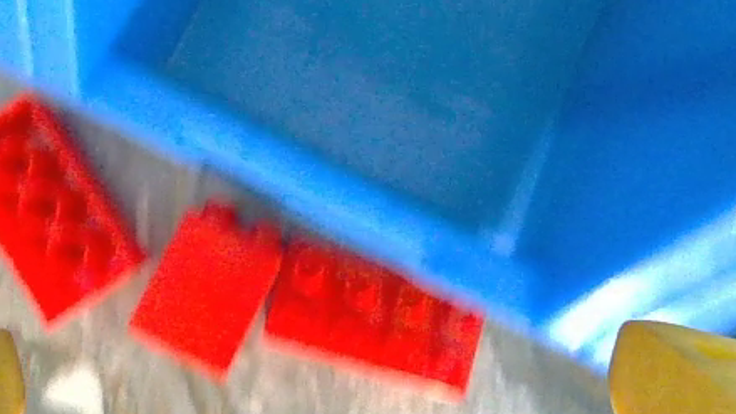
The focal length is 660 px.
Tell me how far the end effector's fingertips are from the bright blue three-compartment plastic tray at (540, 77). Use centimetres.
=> 15.8 centimetres, roughly.
